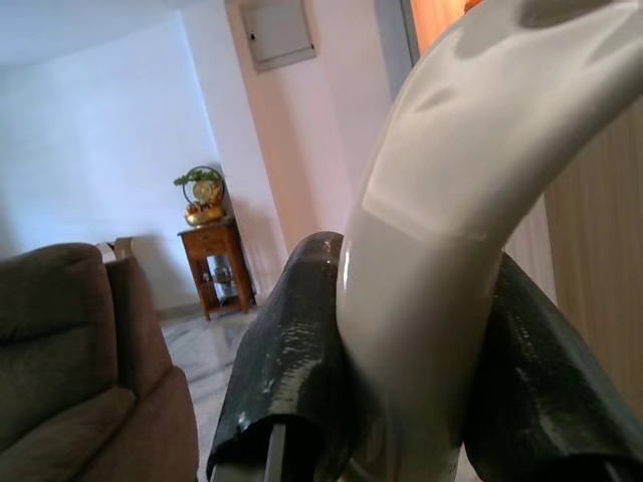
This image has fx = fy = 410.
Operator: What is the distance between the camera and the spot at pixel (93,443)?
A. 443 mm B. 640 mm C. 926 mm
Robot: C.
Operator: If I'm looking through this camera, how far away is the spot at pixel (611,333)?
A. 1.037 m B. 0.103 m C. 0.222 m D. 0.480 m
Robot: A.
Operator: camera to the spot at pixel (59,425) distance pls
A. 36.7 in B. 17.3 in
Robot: A.
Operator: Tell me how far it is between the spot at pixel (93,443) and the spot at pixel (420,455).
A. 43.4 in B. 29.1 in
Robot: A.
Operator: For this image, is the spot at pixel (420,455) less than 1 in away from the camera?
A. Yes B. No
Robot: B.
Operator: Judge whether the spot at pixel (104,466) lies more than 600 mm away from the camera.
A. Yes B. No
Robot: A.
